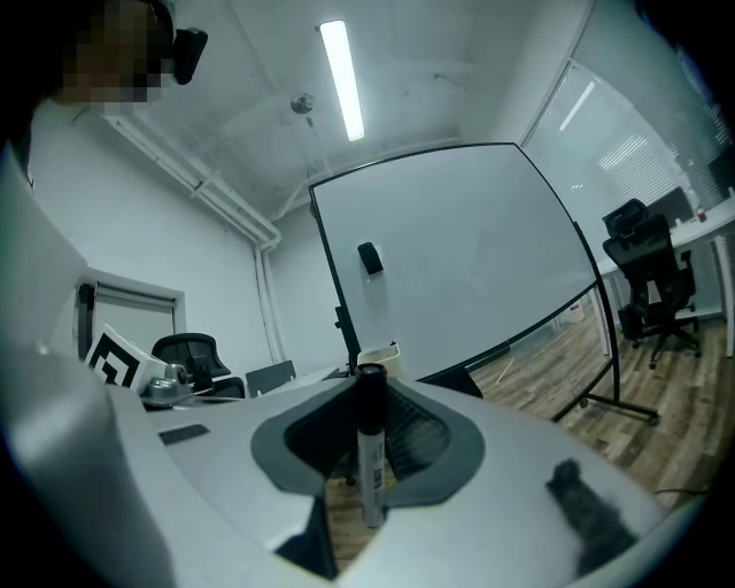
whiteboard marker position in the image: (369, 454)
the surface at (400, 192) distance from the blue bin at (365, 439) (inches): no blue bin in this image
